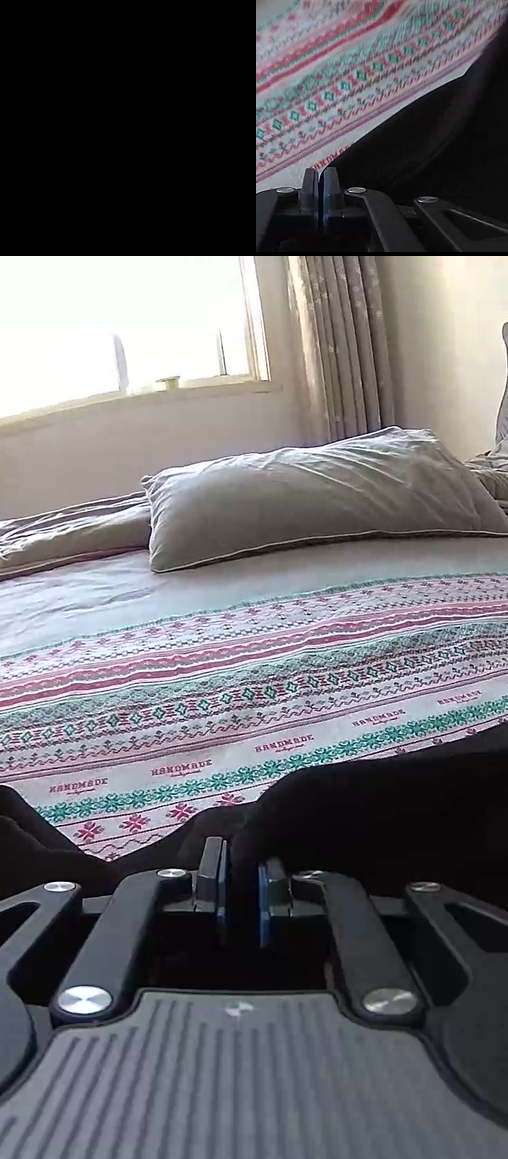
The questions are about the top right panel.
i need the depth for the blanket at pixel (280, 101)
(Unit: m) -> 0.284 metres
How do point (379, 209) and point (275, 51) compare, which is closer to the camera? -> point (379, 209)
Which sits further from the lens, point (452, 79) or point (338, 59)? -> point (338, 59)
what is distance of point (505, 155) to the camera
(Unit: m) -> 0.184 metres
